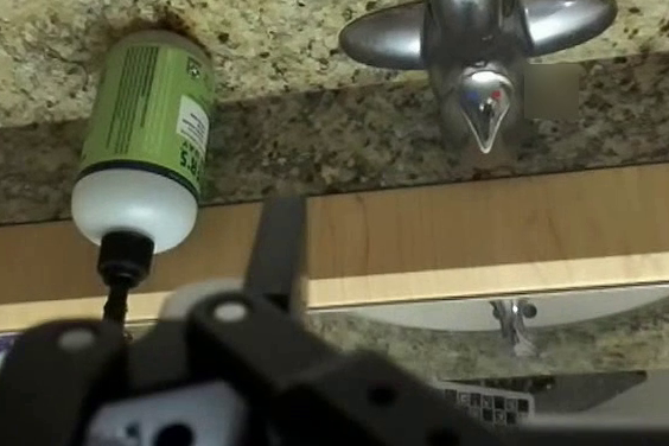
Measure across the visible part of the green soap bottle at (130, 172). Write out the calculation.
Actual size ≈ 6.2 cm
Opposite edges: (80, 164), (199, 184)
Apparent size = sqrt((199 - 80)^2 + (184 - 164)^2) = 121 px
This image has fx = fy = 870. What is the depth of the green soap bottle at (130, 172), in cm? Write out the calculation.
Distance from the camera = focal length * actual size / apparent size = 870 * 6.2 / 121 = 44.6 cm
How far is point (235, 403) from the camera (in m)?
0.111
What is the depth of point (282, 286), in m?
0.126
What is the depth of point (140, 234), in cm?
45.7
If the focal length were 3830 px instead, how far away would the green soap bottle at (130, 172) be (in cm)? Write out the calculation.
Distance from the camera = focal length * actual size / apparent size = 3830 * 6.2 / 121 = 196.2 cm
